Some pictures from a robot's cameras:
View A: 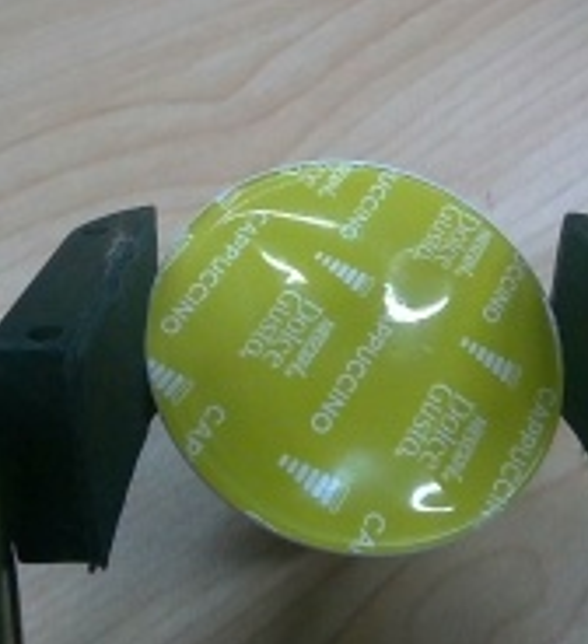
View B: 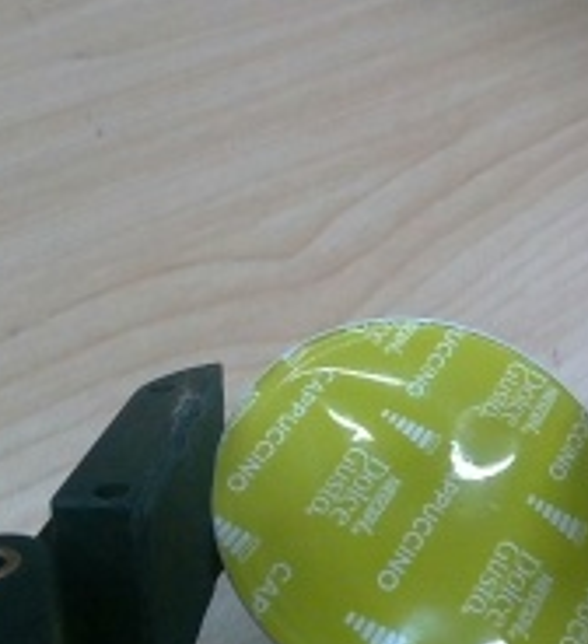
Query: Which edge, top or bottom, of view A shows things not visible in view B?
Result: bottom
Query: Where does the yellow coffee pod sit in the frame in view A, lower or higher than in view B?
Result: higher
